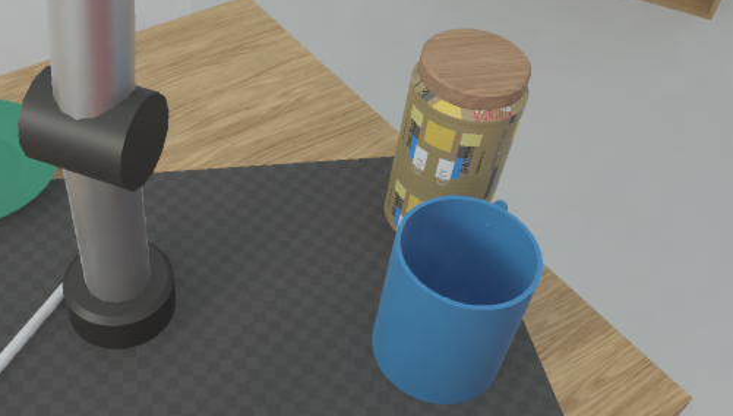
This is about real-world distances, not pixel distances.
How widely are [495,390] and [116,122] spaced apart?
30.4cm

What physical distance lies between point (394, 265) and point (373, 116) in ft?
0.86

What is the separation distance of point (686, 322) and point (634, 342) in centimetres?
11.5

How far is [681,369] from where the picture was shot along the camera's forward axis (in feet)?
4.61

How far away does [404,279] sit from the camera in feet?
1.55

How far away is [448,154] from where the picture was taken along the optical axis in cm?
54.4

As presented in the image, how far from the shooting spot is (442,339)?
48.2 cm

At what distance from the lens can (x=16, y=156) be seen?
2.051 ft

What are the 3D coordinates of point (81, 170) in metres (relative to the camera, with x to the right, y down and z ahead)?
(-0.150, -0.020, 0.414)

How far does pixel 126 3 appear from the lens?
0.37 m

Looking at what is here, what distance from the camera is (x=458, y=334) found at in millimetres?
476

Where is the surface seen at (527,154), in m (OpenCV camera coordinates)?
(0.332, -0.112, 1.722)

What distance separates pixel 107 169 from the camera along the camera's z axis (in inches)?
15.94

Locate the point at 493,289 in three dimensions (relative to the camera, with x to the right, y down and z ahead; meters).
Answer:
(0.084, 0.054, 0.553)

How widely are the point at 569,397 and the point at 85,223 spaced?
330 mm

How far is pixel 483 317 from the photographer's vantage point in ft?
1.52
